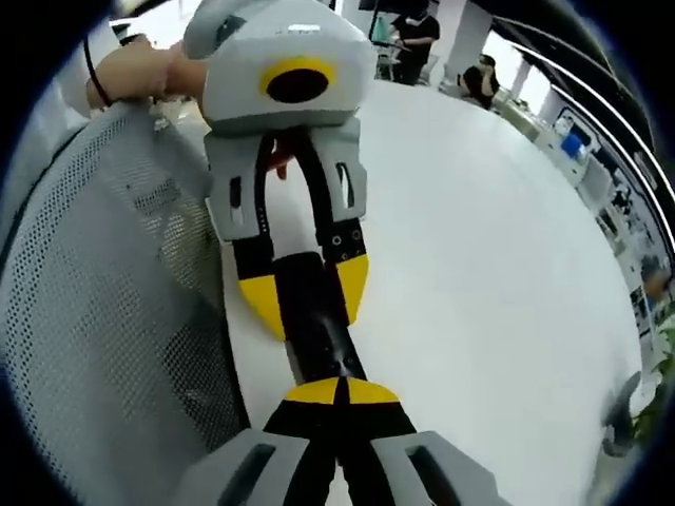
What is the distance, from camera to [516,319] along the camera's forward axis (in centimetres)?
16.8

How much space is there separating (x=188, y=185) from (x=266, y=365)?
0.637 ft

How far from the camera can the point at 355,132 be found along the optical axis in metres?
0.111

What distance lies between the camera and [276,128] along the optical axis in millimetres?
96

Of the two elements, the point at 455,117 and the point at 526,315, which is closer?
the point at 526,315

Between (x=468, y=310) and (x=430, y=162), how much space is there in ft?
0.719

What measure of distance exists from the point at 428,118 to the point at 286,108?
46.7cm

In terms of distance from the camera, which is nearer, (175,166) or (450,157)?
(175,166)

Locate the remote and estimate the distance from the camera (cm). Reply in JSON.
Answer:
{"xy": [315, 333], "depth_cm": 13.3}

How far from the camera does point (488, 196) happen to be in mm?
261

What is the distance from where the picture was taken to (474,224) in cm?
22.4

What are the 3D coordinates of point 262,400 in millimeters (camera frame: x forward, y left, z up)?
(123, 51, -88)

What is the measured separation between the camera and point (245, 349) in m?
0.138

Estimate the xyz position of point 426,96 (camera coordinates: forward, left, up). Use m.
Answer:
(0.521, -0.286, 0.561)

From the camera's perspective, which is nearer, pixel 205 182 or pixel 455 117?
pixel 205 182

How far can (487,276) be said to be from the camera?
189mm

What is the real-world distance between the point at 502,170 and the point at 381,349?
42.7 centimetres

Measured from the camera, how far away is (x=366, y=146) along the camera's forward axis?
276mm
